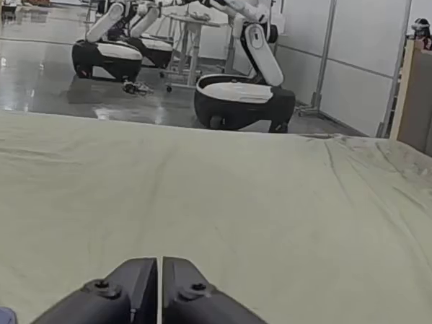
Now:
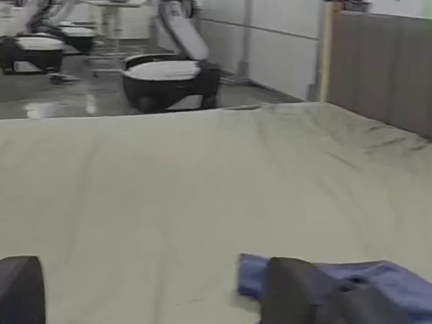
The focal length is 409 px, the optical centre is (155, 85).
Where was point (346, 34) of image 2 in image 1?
[424, 73]
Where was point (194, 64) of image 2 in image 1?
[268, 89]
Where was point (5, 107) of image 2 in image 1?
[77, 109]
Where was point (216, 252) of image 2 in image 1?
[276, 267]
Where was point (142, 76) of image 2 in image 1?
[216, 95]
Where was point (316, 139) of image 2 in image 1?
[384, 175]
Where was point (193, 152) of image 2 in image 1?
[264, 171]
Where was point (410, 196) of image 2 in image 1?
out of view
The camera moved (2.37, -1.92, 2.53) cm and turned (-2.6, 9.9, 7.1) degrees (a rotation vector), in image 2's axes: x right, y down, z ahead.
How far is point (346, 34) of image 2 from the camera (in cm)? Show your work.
Same point in image 1: (424, 73)
Lens distortion: too large to triangulate
Depth ≈ 134.1 cm
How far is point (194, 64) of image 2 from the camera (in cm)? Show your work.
Same point in image 1: (268, 89)
Lens distortion: small
Without the rotation = (268, 89) rotated by (2.6, -9.9, -7.1) degrees = (193, 61)
Disparity in y = 61 − 64 = -3 px, too small to triangulate
Depth ≈ 293.1 cm
